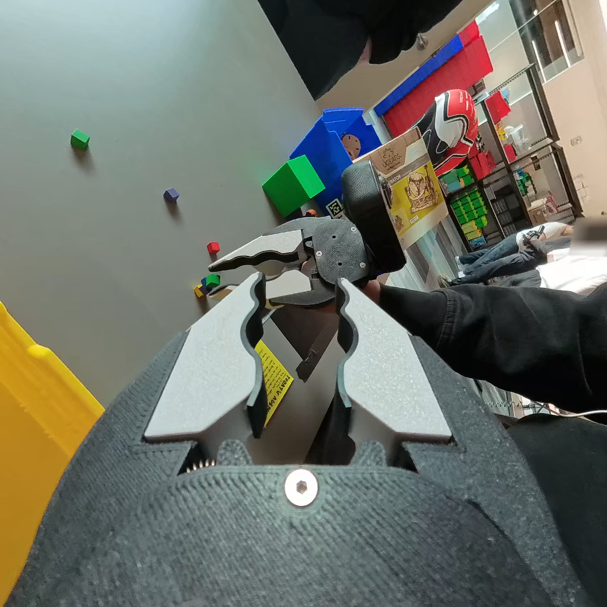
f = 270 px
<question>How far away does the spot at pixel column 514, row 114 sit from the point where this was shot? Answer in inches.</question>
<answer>186.4 inches</answer>
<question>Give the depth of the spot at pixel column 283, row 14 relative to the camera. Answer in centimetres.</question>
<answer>65.4 centimetres</answer>
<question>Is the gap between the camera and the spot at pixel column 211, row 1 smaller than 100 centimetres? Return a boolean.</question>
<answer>true</answer>
